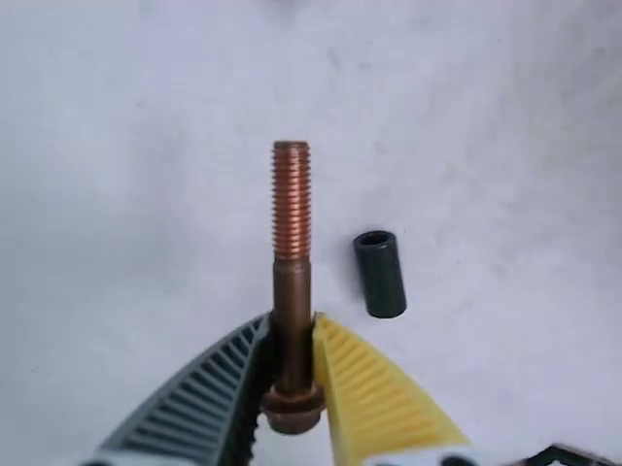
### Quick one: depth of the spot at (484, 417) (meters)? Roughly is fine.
0.23 meters

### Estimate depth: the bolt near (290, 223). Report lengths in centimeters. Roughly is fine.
11 centimeters

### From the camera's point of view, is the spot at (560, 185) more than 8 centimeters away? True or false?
true

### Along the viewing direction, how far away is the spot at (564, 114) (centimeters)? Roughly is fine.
17 centimeters

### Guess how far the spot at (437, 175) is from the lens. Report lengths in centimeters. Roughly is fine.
18 centimeters

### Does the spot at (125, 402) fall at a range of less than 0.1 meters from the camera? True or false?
false

